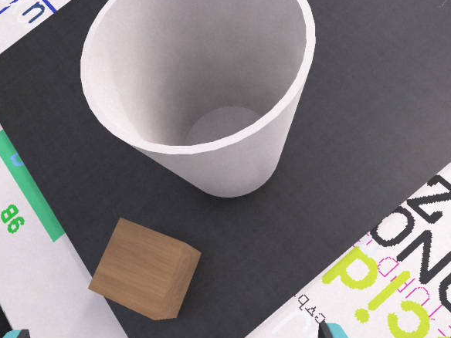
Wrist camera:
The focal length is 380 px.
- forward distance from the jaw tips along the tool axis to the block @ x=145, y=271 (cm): 6.4
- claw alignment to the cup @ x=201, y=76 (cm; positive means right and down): 0.9, -6.5
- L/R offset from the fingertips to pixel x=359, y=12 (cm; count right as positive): 11.4
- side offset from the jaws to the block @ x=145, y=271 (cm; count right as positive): -1.9
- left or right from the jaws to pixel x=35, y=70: left
